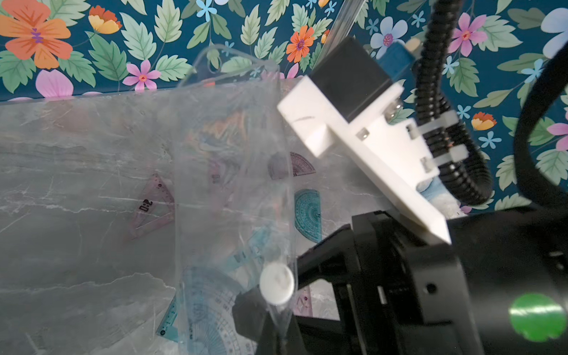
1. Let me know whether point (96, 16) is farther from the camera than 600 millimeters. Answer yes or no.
No
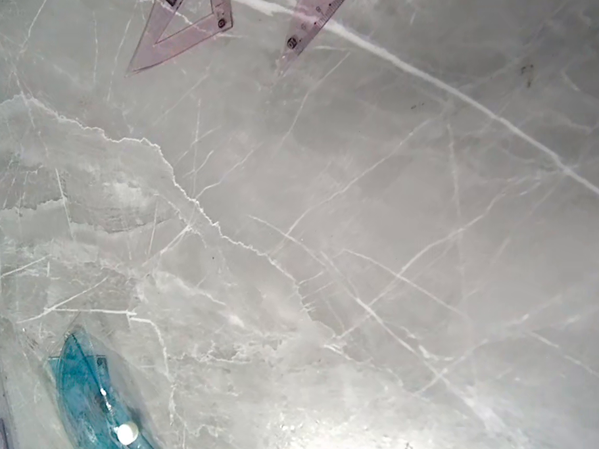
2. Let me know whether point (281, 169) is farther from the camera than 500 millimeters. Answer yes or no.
No
